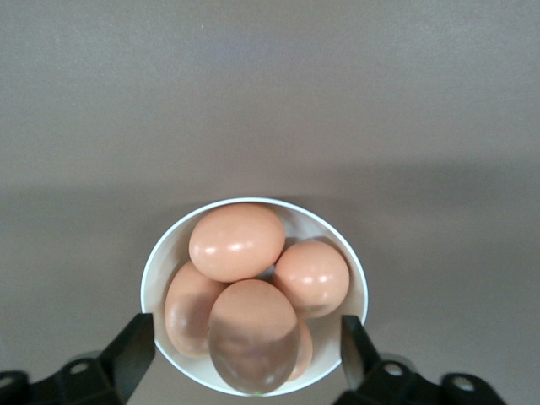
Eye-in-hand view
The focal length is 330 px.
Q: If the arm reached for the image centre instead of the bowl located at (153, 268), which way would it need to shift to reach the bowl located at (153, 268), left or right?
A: Left
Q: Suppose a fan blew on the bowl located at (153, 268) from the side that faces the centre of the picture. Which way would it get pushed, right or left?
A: Left
